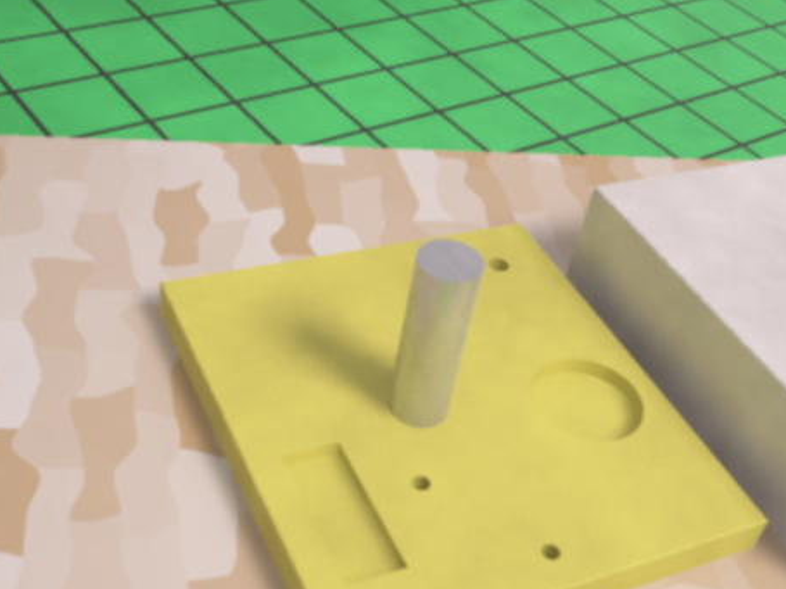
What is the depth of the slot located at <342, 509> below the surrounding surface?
0.004m
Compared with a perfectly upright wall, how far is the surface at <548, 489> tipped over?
90°
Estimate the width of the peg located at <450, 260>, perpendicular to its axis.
0.018m
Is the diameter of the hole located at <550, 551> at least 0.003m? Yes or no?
yes
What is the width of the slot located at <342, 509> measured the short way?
0.017m
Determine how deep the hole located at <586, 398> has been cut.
0.006m
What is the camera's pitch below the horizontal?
39°
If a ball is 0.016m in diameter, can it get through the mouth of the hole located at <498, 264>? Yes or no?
no
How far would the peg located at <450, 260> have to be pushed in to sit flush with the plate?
0.054m
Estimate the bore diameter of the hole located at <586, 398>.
0.036m
